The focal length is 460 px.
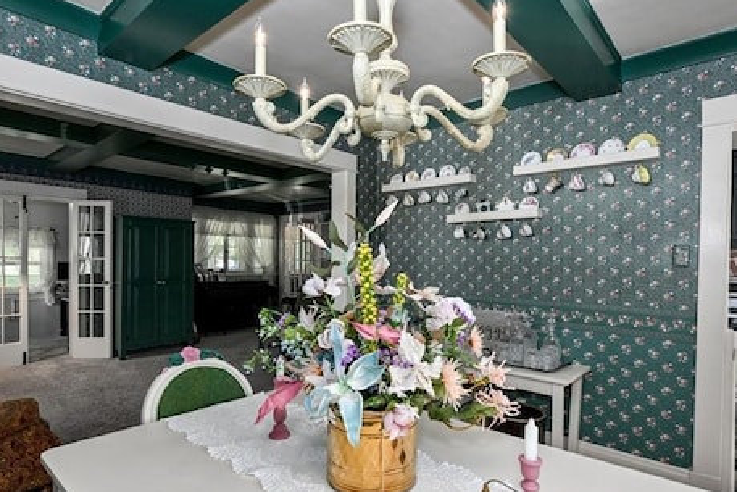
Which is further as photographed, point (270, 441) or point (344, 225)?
point (344, 225)

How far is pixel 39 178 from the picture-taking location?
5586mm

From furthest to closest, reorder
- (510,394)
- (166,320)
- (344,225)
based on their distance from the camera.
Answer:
(166,320)
(344,225)
(510,394)

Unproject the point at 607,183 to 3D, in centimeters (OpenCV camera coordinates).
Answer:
(140, -36, 269)

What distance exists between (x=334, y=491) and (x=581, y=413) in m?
2.26

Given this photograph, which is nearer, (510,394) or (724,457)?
(724,457)

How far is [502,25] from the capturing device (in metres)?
1.18

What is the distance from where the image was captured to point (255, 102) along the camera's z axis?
137 cm

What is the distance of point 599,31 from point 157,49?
2.10 metres

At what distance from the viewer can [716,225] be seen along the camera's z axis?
2.34 m

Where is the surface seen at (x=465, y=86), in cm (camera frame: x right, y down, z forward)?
(63, -102, 301)

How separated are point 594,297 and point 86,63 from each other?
2.98 metres

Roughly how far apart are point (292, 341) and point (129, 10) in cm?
171

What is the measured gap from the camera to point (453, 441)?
4.63 feet

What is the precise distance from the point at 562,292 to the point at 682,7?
5.20 ft

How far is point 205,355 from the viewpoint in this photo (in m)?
1.84

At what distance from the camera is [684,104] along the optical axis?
2472 mm

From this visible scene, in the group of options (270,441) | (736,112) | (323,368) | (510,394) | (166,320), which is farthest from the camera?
(166,320)

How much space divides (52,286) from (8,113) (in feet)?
14.0

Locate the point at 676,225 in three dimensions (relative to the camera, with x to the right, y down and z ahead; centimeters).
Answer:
(167, -11, 249)

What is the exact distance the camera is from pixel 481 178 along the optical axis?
10.8ft

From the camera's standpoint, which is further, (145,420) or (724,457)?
(724,457)

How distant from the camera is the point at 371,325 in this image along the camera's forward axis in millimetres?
993
